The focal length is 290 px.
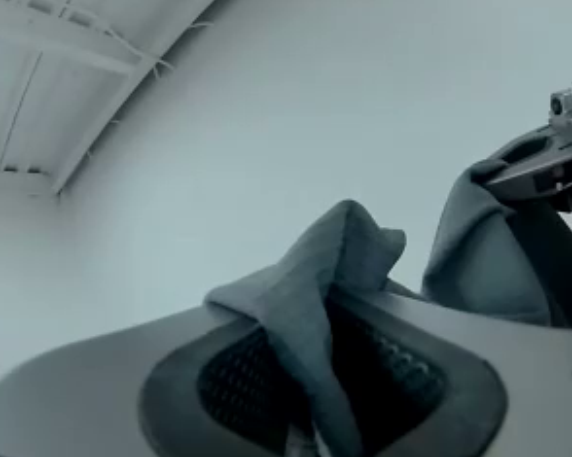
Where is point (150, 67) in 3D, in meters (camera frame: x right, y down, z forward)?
(-0.846, -0.927, 1.511)

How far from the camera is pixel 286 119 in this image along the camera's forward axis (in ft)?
3.99

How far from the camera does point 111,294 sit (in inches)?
91.81

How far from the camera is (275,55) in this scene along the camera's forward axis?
3.886 ft

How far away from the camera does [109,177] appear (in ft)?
6.89

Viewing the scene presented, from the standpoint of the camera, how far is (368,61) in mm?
975

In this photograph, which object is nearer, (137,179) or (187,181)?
(187,181)

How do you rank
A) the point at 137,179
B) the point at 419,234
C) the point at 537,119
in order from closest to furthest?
the point at 537,119, the point at 419,234, the point at 137,179

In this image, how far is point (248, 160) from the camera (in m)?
1.37

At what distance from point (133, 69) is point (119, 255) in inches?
54.21

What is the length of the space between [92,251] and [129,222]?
0.75 metres

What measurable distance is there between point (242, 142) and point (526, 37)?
4.159ft

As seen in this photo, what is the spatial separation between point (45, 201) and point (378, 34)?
10.399 ft

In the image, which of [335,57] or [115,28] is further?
[115,28]

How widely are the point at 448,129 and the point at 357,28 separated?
0.56m

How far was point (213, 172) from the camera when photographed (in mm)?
1504

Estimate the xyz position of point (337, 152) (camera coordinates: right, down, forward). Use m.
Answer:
(0.205, -0.294, 1.125)

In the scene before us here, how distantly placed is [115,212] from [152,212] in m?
0.50

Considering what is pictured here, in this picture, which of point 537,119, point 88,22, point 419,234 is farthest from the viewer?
point 88,22

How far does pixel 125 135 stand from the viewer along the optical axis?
1918 mm

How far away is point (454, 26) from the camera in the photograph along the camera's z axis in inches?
30.62

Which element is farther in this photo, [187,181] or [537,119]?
[187,181]

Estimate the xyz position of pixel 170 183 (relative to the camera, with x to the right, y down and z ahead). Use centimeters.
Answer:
(-69.6, -24.4, 171.0)
